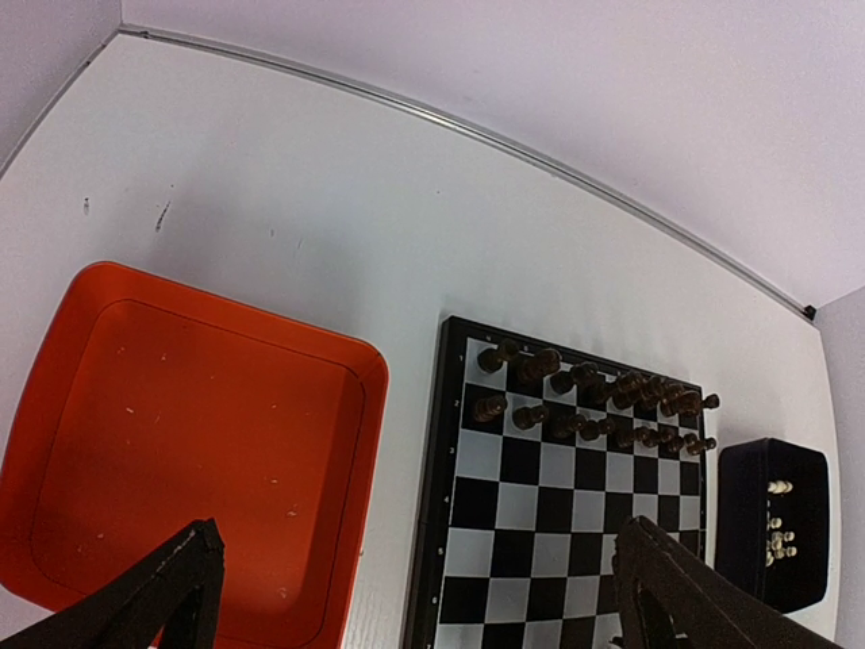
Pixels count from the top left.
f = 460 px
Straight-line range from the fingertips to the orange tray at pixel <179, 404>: 21.1 cm.
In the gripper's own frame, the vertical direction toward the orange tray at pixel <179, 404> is down.
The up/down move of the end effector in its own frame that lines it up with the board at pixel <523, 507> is 15.1 cm down.
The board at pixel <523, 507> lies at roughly 28.7 cm from the camera.
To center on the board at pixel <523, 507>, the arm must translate right.
